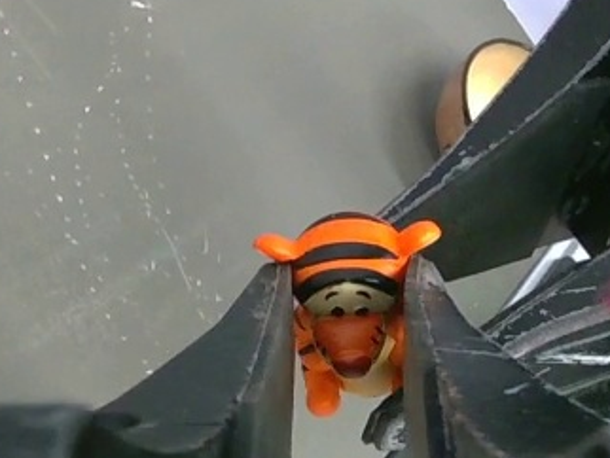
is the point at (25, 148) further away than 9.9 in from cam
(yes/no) Yes.
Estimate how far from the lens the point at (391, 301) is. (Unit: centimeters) 14.4 cm.
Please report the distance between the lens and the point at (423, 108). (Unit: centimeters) 55.9 cm.
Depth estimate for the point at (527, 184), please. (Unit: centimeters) 16.8 cm.
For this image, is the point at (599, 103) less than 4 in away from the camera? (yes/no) No.
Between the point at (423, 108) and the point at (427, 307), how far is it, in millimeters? 461 mm.
